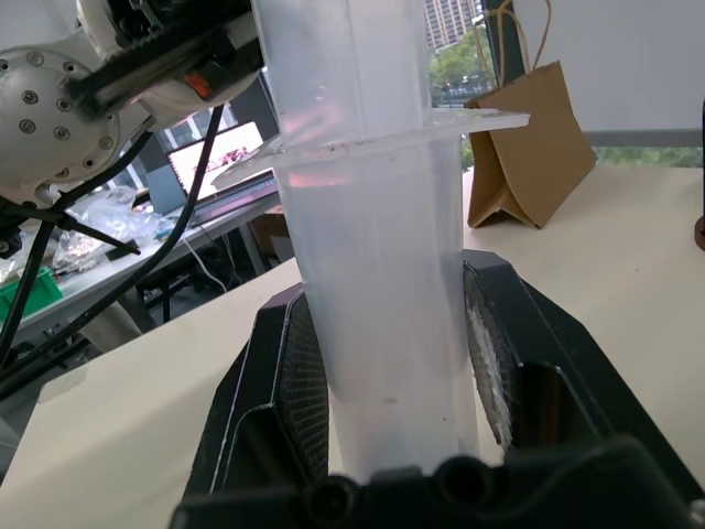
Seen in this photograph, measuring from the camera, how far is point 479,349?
0.080 metres

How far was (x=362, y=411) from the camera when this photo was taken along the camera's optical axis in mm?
92

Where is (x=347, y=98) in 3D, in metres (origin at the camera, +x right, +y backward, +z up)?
(0.000, -0.075, 0.029)

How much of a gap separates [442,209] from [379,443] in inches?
2.04

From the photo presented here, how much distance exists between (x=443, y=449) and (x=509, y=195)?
40.3 cm

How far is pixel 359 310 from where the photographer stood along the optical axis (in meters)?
0.083

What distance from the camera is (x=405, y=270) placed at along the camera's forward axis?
0.081m

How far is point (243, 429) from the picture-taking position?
6.1 centimetres

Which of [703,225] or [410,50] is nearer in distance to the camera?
[410,50]

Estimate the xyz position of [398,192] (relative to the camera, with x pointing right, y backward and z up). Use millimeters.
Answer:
(9, -77, 13)

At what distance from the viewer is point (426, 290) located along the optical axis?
0.083 meters

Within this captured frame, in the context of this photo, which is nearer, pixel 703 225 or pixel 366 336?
pixel 366 336

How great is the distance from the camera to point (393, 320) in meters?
0.083

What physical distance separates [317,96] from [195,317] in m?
0.550

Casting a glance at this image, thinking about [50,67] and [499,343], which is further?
[50,67]

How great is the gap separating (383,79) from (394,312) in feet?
0.138

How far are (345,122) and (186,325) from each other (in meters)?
0.541

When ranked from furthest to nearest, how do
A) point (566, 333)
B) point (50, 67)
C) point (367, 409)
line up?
point (50, 67)
point (367, 409)
point (566, 333)

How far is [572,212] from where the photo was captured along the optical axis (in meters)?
0.477

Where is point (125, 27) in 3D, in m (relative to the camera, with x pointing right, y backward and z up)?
(-0.067, -0.128, 0.071)

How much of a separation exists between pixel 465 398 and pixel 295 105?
0.070 metres

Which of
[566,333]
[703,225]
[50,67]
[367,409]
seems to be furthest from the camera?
[703,225]

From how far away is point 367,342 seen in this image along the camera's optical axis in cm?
8.5
